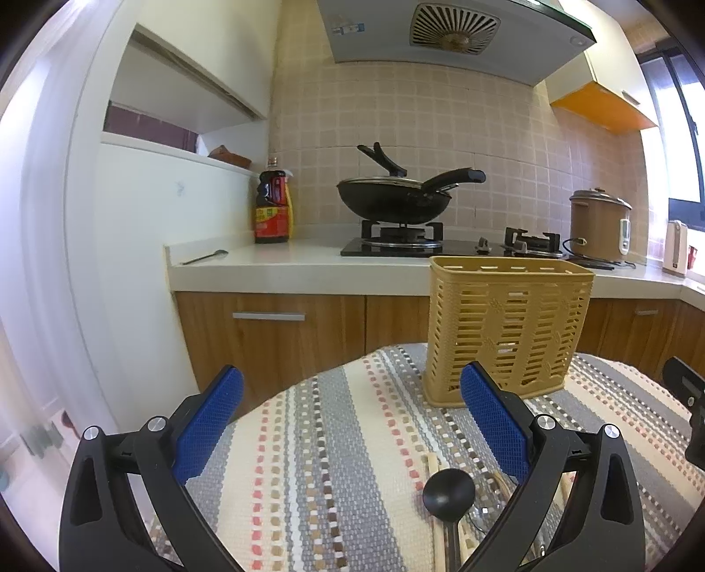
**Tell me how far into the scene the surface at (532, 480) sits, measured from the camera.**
Roughly 0.041 metres.

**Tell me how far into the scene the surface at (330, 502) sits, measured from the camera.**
Roughly 0.153 metres.

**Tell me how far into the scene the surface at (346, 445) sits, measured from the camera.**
Roughly 0.212 metres.

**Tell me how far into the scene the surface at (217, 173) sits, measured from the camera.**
Roughly 0.610 metres.

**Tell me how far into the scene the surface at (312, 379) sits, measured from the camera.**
Roughly 0.311 metres.

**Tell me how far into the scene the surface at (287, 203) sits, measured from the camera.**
Roughly 0.852 metres.

